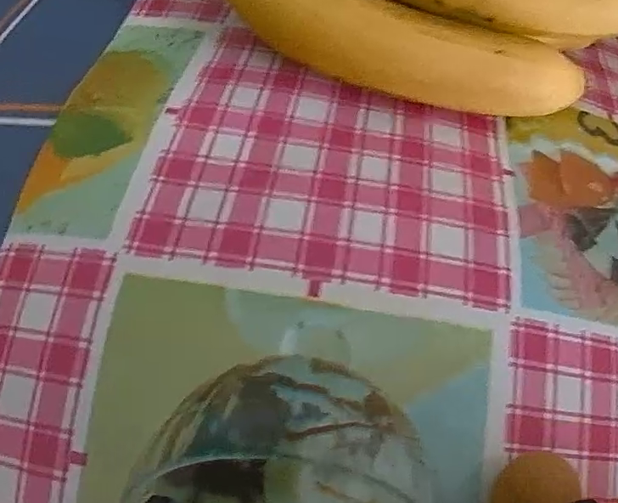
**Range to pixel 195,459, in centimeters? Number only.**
12.8

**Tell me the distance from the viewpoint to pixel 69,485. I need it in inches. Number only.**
4.8

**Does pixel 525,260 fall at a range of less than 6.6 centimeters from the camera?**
nope

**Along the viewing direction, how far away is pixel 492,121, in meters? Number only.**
0.202

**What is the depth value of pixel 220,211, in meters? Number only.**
0.165

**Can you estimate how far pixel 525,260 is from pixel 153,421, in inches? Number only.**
5.0

